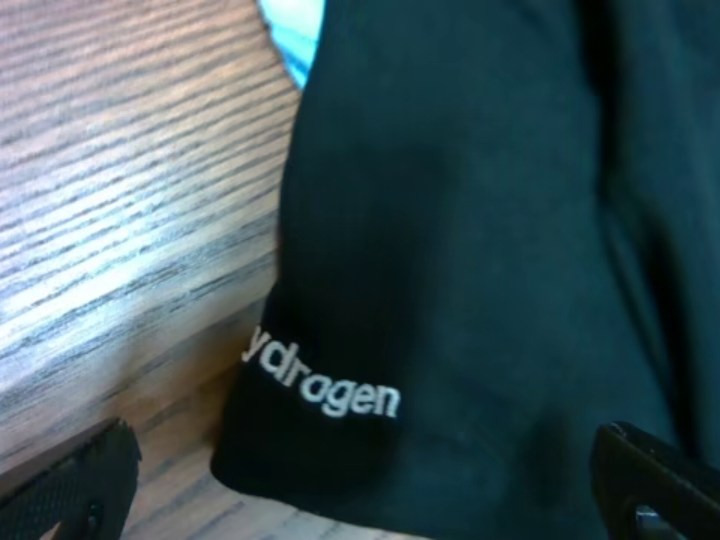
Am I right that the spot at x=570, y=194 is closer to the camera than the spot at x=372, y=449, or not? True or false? False
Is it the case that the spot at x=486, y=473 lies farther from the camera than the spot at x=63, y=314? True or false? True
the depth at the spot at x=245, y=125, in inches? 5.2
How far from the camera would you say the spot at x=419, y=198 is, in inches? 5.5
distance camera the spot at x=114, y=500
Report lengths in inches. 3.5
